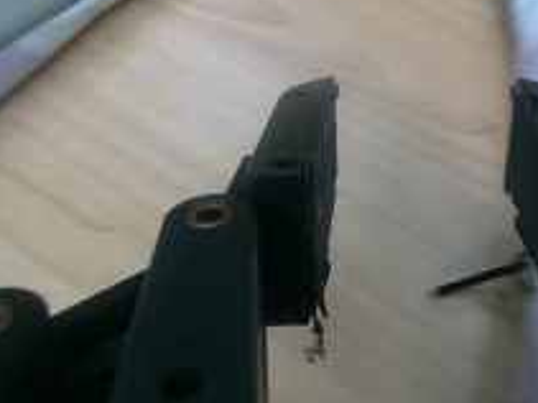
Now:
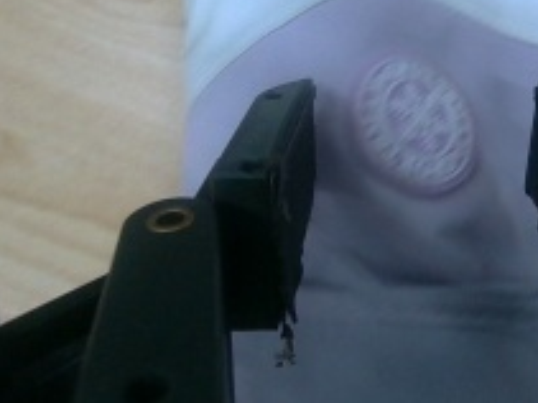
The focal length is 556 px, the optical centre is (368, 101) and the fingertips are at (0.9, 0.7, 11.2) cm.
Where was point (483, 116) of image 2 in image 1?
out of view
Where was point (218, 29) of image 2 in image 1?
out of view
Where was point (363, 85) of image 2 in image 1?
out of view
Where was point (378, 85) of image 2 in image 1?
out of view
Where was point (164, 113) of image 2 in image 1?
[475, 57]
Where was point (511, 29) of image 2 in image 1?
out of view
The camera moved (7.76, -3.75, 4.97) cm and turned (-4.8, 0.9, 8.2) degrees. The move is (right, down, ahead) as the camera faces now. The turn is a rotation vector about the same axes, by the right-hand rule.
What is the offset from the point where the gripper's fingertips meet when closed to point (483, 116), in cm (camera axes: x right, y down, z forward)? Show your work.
In image 1: out of view, so can't triangulate
Estimated depth ≈ 9.9 cm
Right of the camera = (x − centre x) × depth / focal length = (483 − 368) × 9.9 / 556 = 2.0 cm
Down from the camera = (y − centre y) × depth / focal length = (116 − 101) × 9.9 / 556 = 0.3 cm
From the fingertips = (right, down, depth) − fingertips = (2.0, 0.3, 9.9) − (0.9, 0.7, 11.2) = (1.1, -0.4, -1.3) cm
Between the fingers? yes
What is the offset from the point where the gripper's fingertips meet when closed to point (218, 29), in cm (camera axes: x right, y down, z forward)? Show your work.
In image 1: out of view, so can't triangulate
Estimated depth ≈ 10.9 cm
Right of the camera = (x − centre x) × depth / focal length = (218 − 368) × 10.9 / 556 = -2.9 cm
Down from the camera = (y − centre y) × depth / focal length = (29 − 101) × 10.9 / 556 = -1.4 cm
From the fingertips = (right, down, depth) − fingertips = (-2.9, -1.4, 10.9) − (0.9, 0.7, 11.2) = (-3.8, -2.1, -0.3) cm
Between the fingers? no
